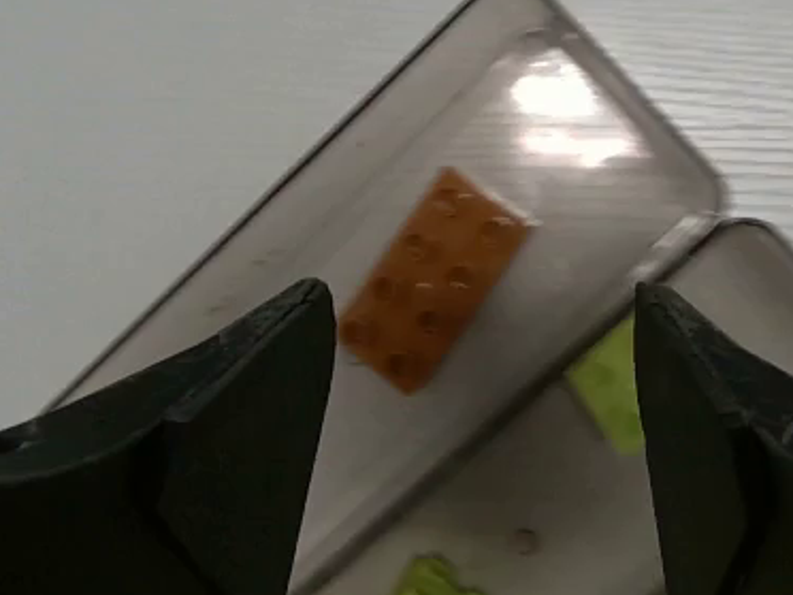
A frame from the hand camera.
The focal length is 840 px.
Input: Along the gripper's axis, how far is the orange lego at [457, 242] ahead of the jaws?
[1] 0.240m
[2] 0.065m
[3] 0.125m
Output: [2]
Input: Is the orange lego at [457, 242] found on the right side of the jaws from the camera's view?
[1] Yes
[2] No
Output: [2]
